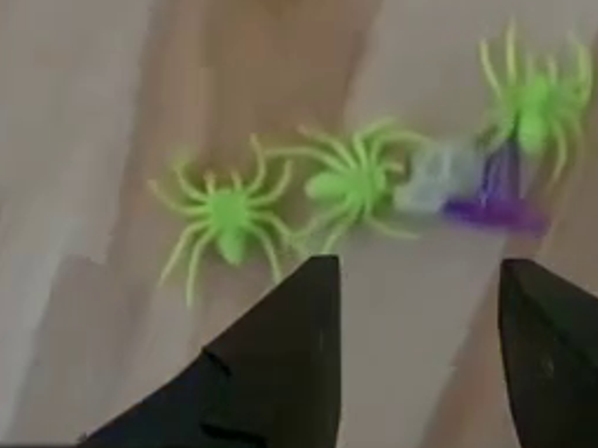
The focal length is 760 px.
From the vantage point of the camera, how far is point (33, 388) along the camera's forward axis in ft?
0.525

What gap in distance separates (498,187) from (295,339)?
0.091m

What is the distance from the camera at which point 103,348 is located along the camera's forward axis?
15.9 centimetres

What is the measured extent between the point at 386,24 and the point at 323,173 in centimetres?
3.2

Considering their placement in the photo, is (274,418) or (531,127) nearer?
(274,418)

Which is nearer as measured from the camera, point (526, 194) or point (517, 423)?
point (517, 423)

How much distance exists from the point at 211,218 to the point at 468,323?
62 mm

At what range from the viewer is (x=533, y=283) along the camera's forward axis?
0.094 meters

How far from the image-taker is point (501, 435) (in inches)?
7.11

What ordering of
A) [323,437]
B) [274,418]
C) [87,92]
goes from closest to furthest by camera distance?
1. [274,418]
2. [323,437]
3. [87,92]

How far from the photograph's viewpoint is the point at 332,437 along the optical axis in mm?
94

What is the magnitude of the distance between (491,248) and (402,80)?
4.3 cm

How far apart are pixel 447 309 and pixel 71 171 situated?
3.28 inches

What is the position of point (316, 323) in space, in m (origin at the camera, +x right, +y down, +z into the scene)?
(0.002, 0.011, 0.084)

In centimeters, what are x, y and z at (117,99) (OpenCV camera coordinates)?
(-3.3, -2.3, 14.2)

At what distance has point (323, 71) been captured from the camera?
0.145 metres

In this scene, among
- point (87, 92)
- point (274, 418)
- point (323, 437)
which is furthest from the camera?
point (87, 92)

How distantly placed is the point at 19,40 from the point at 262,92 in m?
0.044

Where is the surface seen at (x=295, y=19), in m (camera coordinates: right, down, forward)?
(-0.001, -0.039, 0.141)

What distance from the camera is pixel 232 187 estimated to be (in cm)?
15.1

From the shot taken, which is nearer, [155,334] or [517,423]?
[517,423]

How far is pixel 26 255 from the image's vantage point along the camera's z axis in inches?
5.90

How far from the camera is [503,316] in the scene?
4.09 inches
